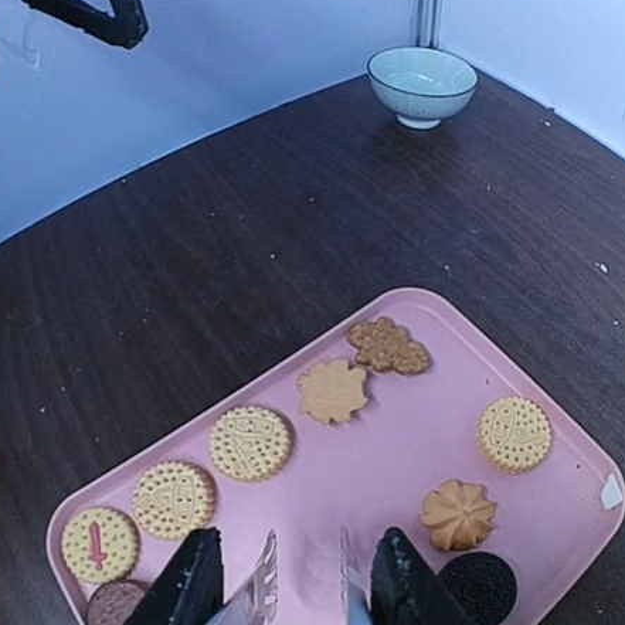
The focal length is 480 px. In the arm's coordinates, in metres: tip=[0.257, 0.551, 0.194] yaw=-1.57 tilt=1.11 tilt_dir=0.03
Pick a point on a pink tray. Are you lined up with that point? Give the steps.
Pink tray: at (362, 474)
Spot straight below the gripper: (319, 597)
Error right in the picture ≈ 0.027 m
Error up in the picture ≈ 0.071 m
Picture right, in the arm's axes = (cos(yaw), sin(yaw)) = (cos(-1.57), sin(-1.57)) = (0.001, -1.000)
Picture up, in the arm's axes = (-sin(yaw), cos(yaw)) = (1.000, 0.001)
Move = error right * picture right + error up * picture up = 0.027 * (0.001, -1.000) + 0.071 * (1.000, 0.001) = (0.071, -0.027) m
Goal = tip + move = (0.257, 0.551) + (0.071, -0.027) = (0.328, 0.524) m
Length of the move = sqrt(0.071^2 + (-0.027)^2) = 0.076 m
Lined up (within 0.02 m)? 0.076 >= 0.02, so no
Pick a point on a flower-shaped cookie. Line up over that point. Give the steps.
Flower-shaped cookie: at (330, 389)
Spot straight below the gripper: (319, 597)
Error right in the picture ≈ 0.011 m
Error up in the picture ≈ 0.121 m
Picture right, in the arm's axes = (cos(yaw), sin(yaw)) = (cos(-1.57), sin(-1.57)) = (0.001, -1.000)
Picture up, in the arm's axes = (-sin(yaw), cos(yaw)) = (1.000, 0.001)
Move = error right * picture right + error up * picture up = 0.011 * (0.001, -1.000) + 0.121 * (1.000, 0.001) = (0.121, -0.011) m
Goal = tip + move = (0.257, 0.551) + (0.121, -0.011) = (0.378, 0.540) m
Length of the move = sqrt(0.121^2 + (-0.011)^2) = 0.121 m
Lined up already (within 0.02 m)? 0.121 >= 0.02, so no
